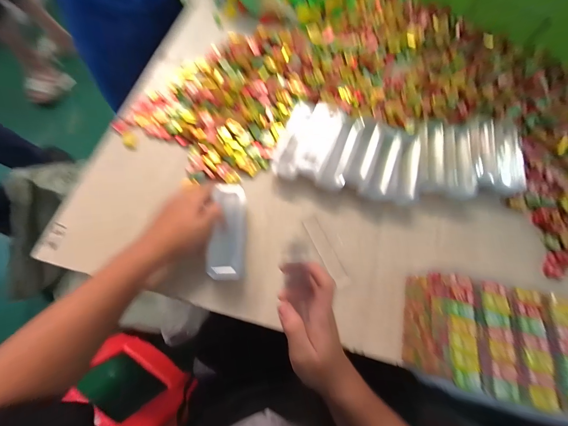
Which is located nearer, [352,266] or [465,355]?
[465,355]

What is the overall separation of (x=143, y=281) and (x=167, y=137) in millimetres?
283

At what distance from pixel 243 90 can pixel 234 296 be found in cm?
38.3

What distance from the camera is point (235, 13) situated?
24.32 inches

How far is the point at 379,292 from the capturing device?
0.38 m

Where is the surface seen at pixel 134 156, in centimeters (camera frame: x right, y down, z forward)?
(-29.3, -11.0, 46.7)

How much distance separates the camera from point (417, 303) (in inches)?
13.26

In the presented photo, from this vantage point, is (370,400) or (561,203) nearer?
(370,400)

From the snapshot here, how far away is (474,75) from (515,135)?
174 millimetres

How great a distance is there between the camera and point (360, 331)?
1.180 feet

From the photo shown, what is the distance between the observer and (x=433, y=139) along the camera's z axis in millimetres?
459

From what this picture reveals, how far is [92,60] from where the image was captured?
885 millimetres

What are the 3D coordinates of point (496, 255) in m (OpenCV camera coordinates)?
(0.385, 0.078, 0.431)

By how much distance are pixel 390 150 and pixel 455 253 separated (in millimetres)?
222

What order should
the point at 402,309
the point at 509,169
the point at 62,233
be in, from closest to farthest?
the point at 402,309, the point at 62,233, the point at 509,169

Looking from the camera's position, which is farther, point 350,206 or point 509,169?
point 509,169

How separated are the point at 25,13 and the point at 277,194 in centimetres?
205.8

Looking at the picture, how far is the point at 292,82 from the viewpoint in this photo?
49.0 centimetres

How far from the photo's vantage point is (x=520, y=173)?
0.45 meters

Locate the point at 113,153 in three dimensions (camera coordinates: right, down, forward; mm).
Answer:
(-328, -114, 460)

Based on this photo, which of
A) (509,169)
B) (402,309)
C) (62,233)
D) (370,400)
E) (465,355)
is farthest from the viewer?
(509,169)

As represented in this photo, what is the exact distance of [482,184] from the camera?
44.3 centimetres

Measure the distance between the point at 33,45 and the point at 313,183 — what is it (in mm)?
1933
